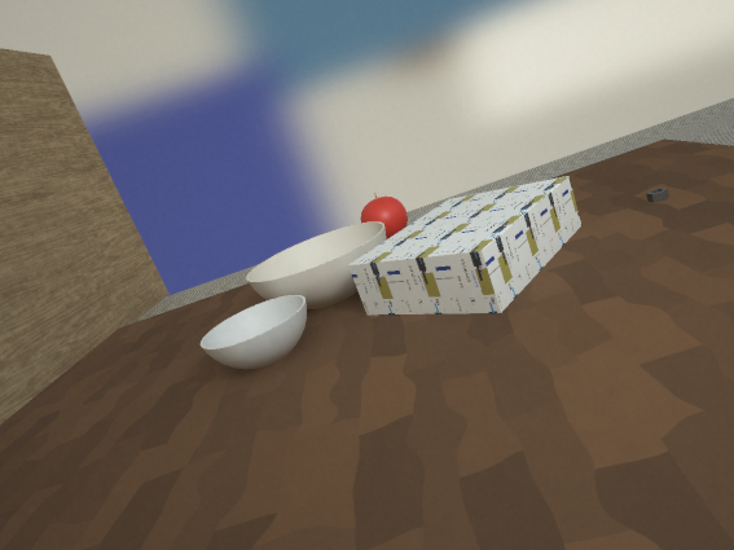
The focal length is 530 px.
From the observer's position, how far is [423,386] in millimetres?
399

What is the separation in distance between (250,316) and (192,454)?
0.211 meters

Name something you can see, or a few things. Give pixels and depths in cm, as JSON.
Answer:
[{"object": "box", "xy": [469, 251], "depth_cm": 46.0}, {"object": "bowl", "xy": [253, 325], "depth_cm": 61.7}]

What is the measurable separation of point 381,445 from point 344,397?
8.5 cm

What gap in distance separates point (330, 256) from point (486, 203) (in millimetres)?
261

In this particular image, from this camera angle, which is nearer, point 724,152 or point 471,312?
point 471,312

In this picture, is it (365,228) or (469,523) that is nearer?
(469,523)

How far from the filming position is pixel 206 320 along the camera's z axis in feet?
2.689

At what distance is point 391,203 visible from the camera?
0.850m

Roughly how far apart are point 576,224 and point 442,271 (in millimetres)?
209

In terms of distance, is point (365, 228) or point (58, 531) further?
point (365, 228)

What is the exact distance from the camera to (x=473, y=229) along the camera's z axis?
20.53 inches

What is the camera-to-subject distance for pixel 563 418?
0.307m

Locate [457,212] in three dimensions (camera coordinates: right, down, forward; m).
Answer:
(0.106, -0.073, 0.614)

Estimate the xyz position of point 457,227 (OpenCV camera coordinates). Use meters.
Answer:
(0.096, -0.051, 0.553)

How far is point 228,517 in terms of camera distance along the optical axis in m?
0.337

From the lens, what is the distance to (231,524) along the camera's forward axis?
0.329 metres

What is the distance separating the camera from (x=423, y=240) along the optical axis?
55.2 cm
